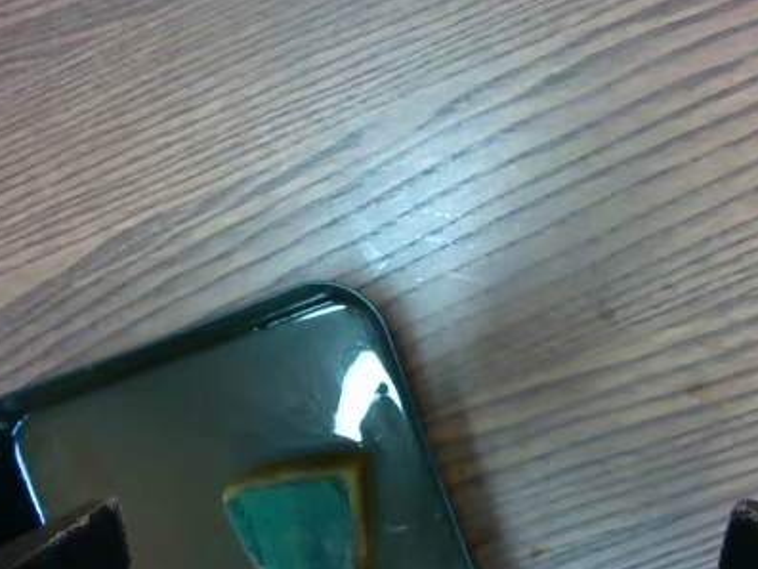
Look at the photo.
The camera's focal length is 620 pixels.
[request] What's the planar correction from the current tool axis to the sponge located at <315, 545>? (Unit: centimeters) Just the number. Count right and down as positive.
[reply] [-4.1, 10.9]
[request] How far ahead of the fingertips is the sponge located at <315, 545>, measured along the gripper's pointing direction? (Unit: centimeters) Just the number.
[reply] 10.3
